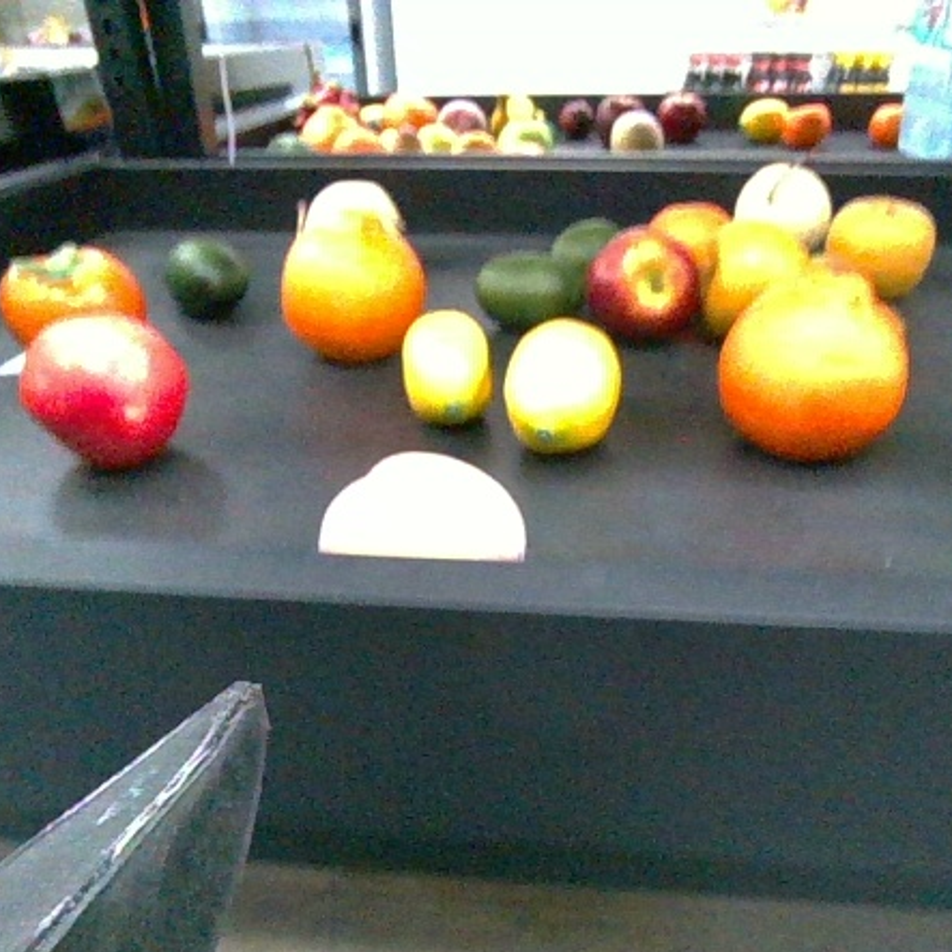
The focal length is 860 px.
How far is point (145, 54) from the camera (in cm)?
101.7
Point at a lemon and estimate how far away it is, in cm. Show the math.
Position in the image: (564, 381)
Edges: (503, 385), (619, 385)
Span in the image = 619 - 503 = 116 px
Physical span ~ 6.4 cm
Distance = focal length * physical span / span in the image = 860 * 6.4 / 116 = 47.4 cm
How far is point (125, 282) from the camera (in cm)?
59.7
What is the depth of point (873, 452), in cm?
47.1
